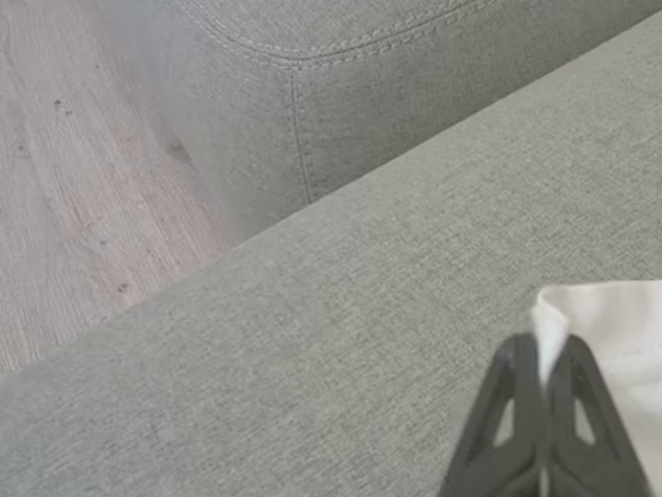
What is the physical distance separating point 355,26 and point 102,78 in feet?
2.381

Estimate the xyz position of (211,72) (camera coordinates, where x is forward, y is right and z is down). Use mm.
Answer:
(409, -60, -93)

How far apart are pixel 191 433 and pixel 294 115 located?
21.5 centimetres

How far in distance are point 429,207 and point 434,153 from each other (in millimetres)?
33

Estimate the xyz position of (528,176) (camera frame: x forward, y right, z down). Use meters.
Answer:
(0.225, 0.065, -0.025)

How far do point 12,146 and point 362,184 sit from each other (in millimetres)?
820

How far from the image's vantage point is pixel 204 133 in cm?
43.6

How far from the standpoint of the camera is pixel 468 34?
0.365m

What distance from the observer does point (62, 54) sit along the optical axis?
108.2 cm

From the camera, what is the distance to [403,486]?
0.163 m

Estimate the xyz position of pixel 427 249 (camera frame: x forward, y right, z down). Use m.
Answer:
(0.216, 0.030, 0.000)

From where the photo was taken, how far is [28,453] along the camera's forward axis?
0.218 meters

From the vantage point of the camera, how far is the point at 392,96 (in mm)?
366

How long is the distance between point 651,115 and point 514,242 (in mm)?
74

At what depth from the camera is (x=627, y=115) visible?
229 millimetres

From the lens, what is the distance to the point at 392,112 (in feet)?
1.207

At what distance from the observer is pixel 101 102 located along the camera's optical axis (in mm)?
989

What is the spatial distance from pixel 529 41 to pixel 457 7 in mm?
43
